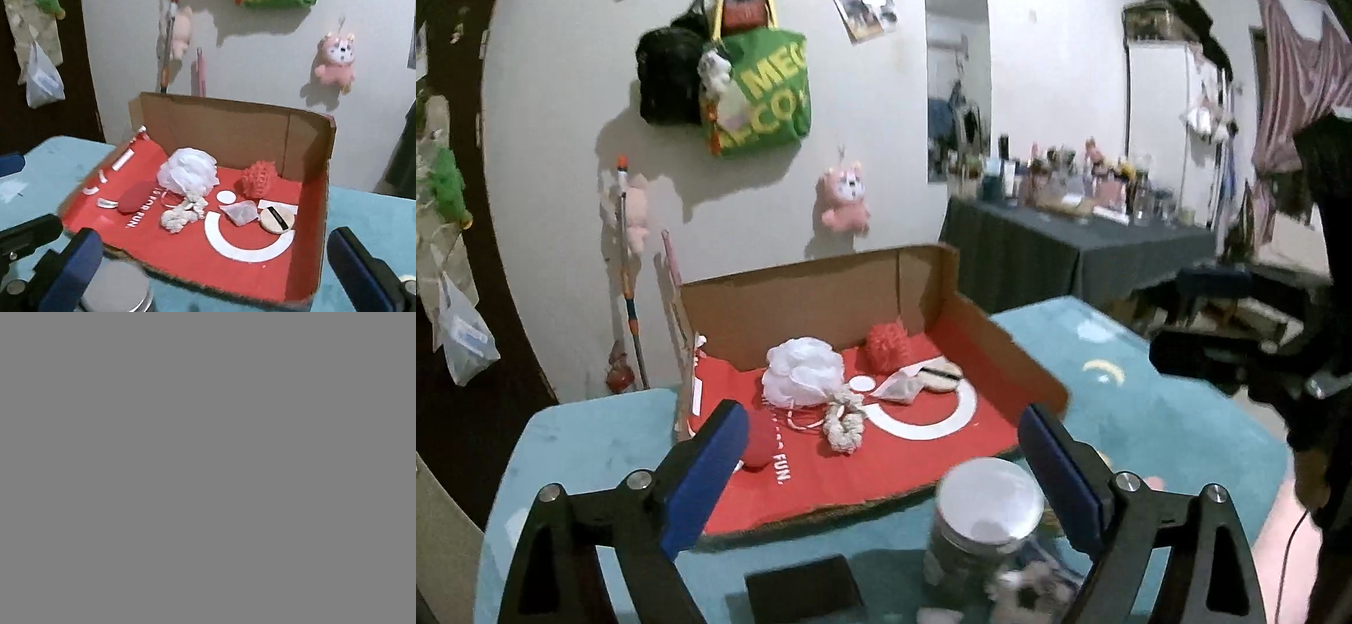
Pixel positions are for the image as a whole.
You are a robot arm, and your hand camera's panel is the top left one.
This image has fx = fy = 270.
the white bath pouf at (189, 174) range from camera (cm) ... 42.6
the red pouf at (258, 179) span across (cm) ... 5.4
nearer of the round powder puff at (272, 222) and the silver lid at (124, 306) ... silver lid
